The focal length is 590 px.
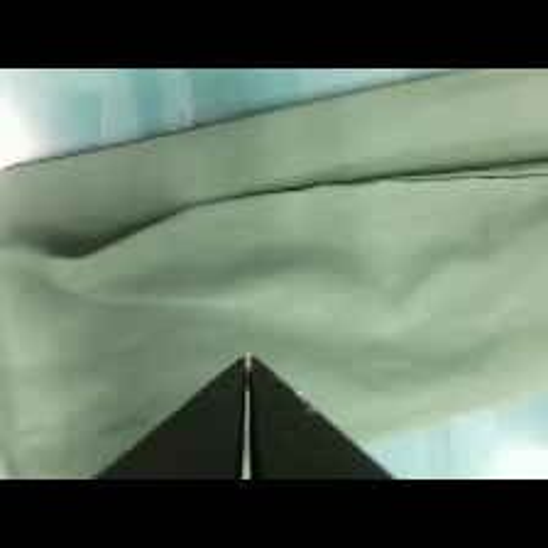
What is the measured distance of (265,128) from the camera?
27.9 centimetres

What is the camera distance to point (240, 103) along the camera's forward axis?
0.277 metres

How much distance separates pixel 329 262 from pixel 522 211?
0.113 metres

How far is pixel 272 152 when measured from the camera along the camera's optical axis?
282mm

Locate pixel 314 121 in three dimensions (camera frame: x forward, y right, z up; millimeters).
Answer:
(283, 28, 78)

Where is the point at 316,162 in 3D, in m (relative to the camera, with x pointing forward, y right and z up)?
(0.287, 0.030, 0.059)

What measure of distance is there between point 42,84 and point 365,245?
0.549 feet

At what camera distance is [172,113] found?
271 mm

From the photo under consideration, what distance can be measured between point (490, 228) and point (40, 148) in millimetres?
230

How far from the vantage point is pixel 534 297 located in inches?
12.82

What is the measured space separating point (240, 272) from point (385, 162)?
0.092 m

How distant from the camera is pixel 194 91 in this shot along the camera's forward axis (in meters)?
0.270

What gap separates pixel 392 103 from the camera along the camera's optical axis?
289 mm

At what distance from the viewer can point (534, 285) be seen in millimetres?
324

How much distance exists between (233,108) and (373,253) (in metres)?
0.099

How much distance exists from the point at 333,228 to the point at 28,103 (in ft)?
0.497

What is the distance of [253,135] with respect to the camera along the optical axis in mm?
279

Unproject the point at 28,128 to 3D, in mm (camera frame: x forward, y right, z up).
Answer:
(258, -100, 68)
